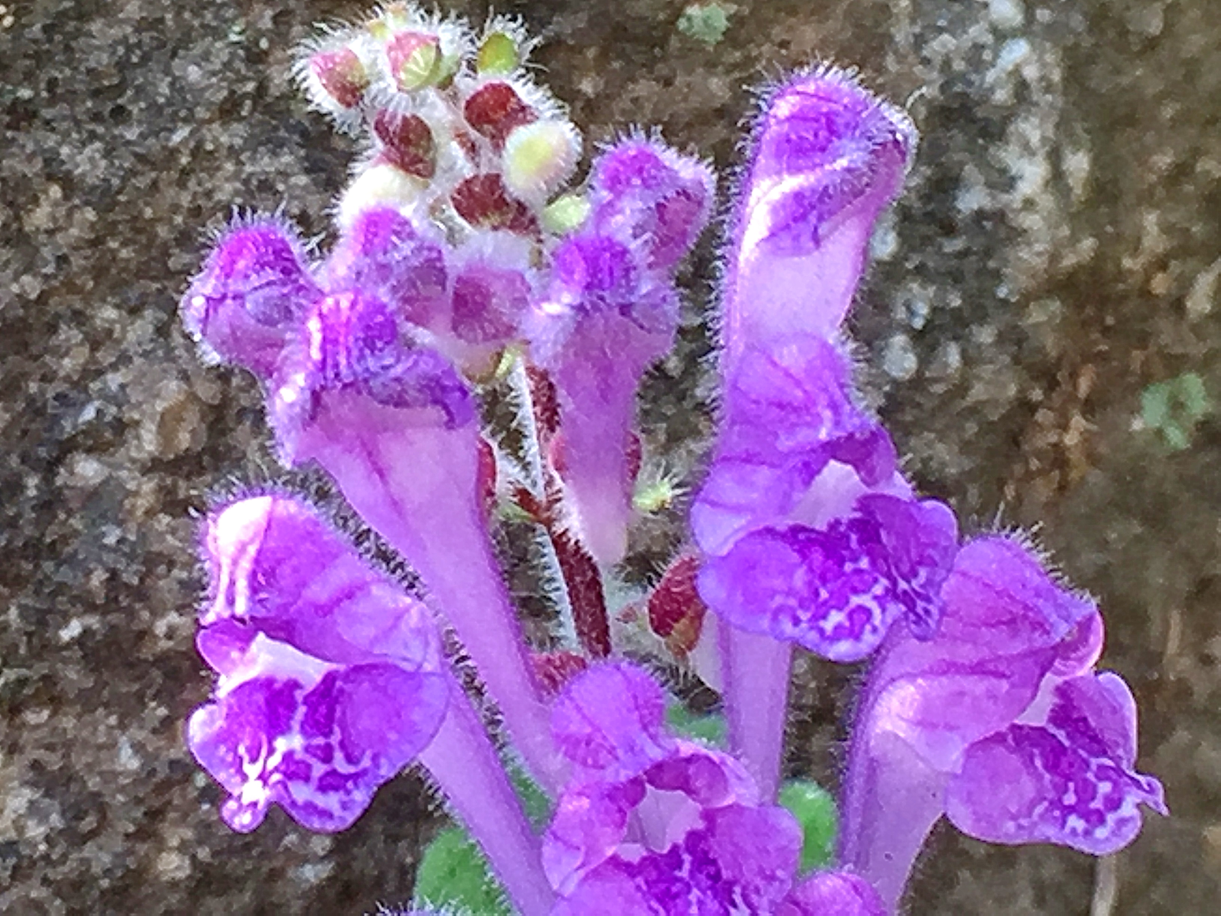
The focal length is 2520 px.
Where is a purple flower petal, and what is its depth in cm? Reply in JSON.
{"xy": [309, 668], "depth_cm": 9.0}
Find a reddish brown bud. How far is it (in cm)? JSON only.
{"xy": [678, 606], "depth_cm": 10.1}
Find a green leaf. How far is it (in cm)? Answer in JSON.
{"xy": [812, 821], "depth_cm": 11.0}
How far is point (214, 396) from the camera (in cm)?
12.5
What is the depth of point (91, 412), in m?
0.123
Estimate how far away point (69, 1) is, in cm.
12.2
